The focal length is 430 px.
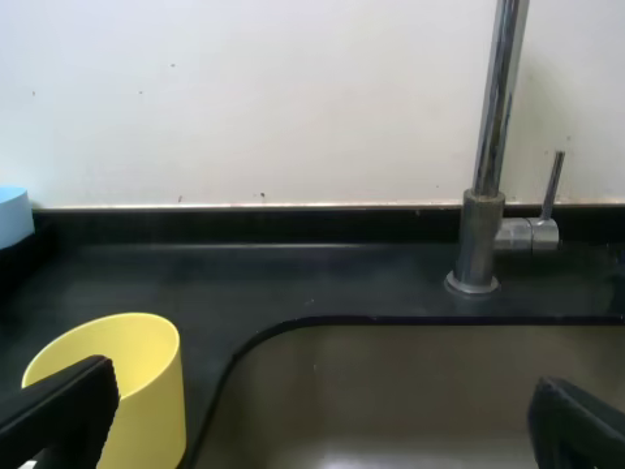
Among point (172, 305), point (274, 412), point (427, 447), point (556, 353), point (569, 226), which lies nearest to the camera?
point (427, 447)

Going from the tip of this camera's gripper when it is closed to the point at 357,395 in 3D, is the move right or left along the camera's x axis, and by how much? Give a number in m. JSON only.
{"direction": "right", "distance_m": 0.029}

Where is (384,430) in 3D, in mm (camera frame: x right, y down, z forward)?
(47, 129, 277)

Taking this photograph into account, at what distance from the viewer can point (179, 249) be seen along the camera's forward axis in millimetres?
505

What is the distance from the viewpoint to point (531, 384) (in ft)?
1.01

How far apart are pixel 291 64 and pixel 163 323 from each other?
294 millimetres

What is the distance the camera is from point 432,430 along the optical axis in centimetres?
27.5

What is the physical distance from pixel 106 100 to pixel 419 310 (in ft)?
1.27

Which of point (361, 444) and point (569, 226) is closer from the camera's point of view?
point (361, 444)

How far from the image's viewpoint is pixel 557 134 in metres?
0.45

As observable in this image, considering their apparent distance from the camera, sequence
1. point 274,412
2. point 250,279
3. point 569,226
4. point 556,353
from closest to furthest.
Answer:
point 274,412 → point 556,353 → point 250,279 → point 569,226

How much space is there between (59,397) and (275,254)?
0.41 metres

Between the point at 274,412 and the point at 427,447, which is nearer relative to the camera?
the point at 427,447

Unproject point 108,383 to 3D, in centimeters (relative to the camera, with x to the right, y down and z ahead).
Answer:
(-4.5, 3.3, 9.5)

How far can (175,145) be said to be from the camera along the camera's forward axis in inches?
18.72

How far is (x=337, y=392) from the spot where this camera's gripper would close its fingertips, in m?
0.22

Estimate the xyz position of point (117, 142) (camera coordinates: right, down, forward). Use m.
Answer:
(-0.217, -0.102, 0.479)

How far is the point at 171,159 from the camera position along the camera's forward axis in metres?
0.48

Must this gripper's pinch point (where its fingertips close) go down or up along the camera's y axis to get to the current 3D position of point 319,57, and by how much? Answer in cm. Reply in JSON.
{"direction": "up", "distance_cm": 21.1}

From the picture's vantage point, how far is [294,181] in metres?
0.48

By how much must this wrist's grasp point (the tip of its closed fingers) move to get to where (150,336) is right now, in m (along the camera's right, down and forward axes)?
(-0.099, 0.026, 0.159)

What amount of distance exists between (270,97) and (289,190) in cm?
10.5

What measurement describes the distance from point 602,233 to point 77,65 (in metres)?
0.60

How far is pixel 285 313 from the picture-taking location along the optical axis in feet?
1.27

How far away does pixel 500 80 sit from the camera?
33.2 centimetres

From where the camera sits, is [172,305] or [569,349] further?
[172,305]

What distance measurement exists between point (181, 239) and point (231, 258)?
77 millimetres
